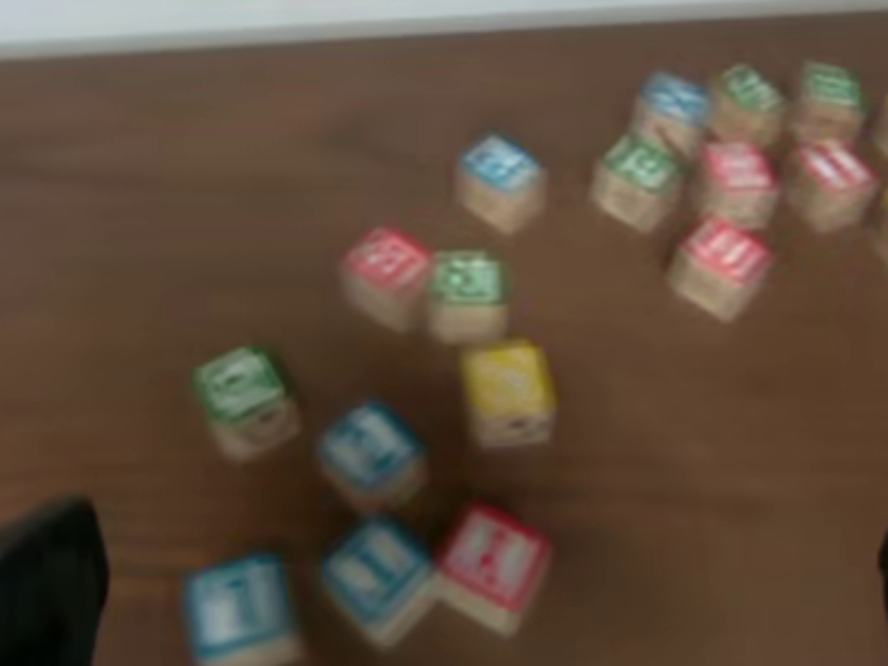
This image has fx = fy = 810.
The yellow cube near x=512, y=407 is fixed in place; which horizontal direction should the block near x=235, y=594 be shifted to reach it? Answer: right
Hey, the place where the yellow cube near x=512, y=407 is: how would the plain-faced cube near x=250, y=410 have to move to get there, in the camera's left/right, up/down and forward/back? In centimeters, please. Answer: right 10.6, then up 0.0, then forward 0.5
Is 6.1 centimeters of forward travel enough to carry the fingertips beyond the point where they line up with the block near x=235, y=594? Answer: no
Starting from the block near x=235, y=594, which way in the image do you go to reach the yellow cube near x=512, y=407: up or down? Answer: up
